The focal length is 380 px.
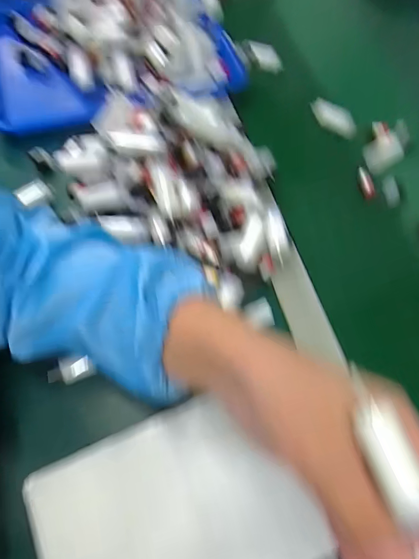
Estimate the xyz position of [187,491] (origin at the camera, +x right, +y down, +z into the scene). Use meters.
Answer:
(-0.018, 0.178, 0.320)

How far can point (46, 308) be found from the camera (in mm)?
278

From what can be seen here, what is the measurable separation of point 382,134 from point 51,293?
1.503ft

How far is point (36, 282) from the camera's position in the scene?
10.79 inches

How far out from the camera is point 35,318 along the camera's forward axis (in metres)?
0.28

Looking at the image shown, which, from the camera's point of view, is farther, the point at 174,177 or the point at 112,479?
the point at 174,177

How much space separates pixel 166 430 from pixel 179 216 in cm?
20.3

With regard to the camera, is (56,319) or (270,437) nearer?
(270,437)

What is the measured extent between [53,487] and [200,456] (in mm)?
123

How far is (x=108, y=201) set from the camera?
0.40 meters

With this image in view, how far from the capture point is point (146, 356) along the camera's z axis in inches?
9.48

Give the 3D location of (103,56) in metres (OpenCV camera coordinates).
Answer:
(-0.140, -0.294, 0.502)

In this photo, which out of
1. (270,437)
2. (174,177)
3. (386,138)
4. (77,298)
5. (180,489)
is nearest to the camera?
(270,437)

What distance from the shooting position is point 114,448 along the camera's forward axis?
0.33 m

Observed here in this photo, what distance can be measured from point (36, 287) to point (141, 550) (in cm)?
22.5

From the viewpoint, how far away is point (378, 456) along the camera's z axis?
0.578 ft

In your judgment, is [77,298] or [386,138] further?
[386,138]

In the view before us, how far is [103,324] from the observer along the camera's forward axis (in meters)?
0.26

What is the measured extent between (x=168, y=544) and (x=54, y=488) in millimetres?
103

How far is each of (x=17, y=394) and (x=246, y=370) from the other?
0.23m

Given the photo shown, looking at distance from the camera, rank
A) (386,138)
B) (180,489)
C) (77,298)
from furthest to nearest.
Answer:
(386,138)
(180,489)
(77,298)

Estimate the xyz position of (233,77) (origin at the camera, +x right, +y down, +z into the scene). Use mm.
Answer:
(33, -272, 515)

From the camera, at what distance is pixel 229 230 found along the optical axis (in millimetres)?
408
